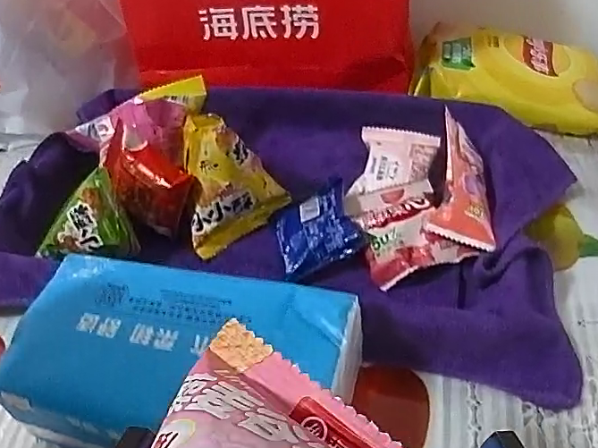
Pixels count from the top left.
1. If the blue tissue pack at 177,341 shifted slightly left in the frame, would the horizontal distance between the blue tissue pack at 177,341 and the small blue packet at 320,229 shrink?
no
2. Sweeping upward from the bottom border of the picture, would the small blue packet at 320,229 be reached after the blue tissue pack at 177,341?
yes
